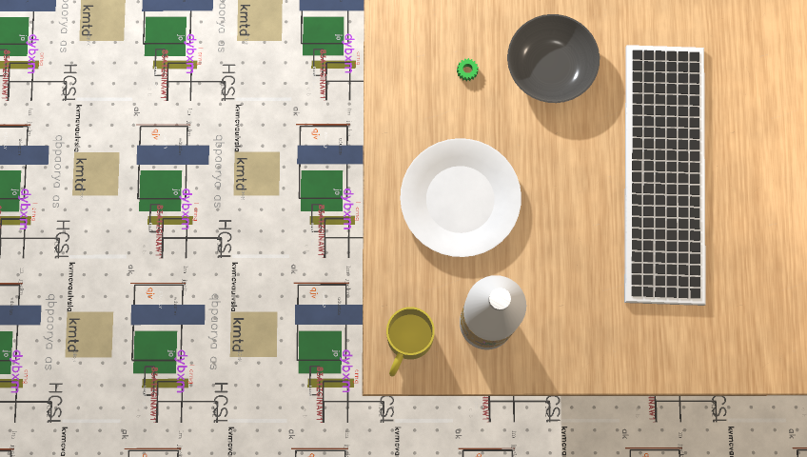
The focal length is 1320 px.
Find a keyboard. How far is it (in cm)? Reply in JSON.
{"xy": [664, 175], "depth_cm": 216.6}
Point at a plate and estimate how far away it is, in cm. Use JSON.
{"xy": [461, 197], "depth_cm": 217.4}
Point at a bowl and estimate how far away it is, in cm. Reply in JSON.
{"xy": [553, 58], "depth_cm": 221.6}
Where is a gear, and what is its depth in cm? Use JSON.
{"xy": [470, 65], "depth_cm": 220.4}
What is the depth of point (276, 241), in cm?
290.9
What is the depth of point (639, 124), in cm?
218.2
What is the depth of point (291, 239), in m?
2.910
